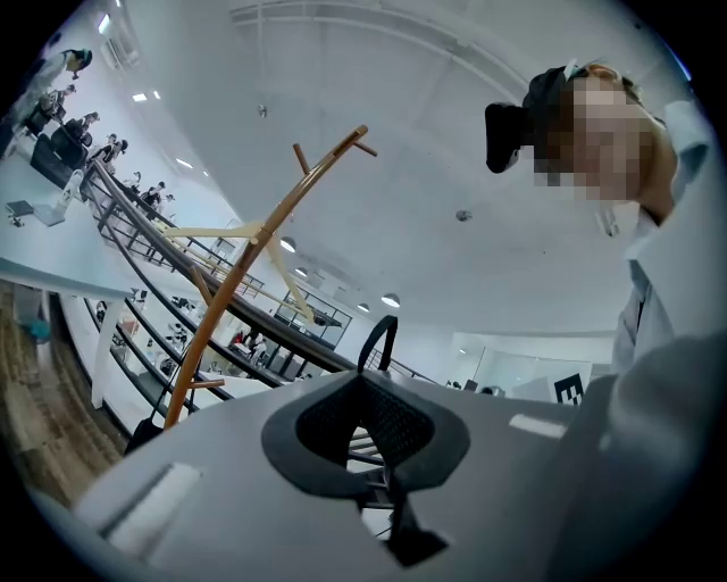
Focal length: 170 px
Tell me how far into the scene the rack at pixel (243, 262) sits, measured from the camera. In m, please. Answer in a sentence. In camera coordinates, the rack at pixel (243, 262) has a depth of 0.310 m.
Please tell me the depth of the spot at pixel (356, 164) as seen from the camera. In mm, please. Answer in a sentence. From the lens, the spot at pixel (356, 164) is about 2499 mm away.
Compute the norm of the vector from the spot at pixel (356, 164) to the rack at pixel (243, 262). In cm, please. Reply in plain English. Straight-line distance, the spot at pixel (356, 164) to the rack at pixel (243, 262): 297.0 cm.
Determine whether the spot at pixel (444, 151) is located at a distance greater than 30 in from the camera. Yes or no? Yes.
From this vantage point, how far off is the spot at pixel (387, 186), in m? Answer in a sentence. Along the camera's viewing axis, the spot at pixel (387, 186) is 2.632 m out.
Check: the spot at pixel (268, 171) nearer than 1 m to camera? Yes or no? No.
